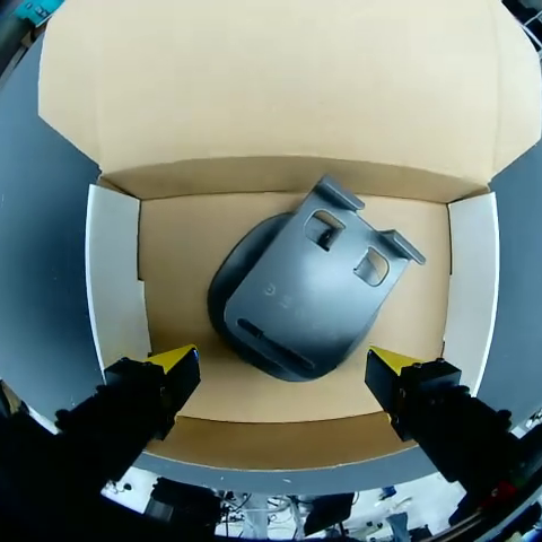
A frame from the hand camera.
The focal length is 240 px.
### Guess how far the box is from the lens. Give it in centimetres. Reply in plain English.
Approximately 9.9 cm.

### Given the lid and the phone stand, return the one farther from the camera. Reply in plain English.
The phone stand, it's more distant.

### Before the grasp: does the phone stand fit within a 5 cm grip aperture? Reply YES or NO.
NO.

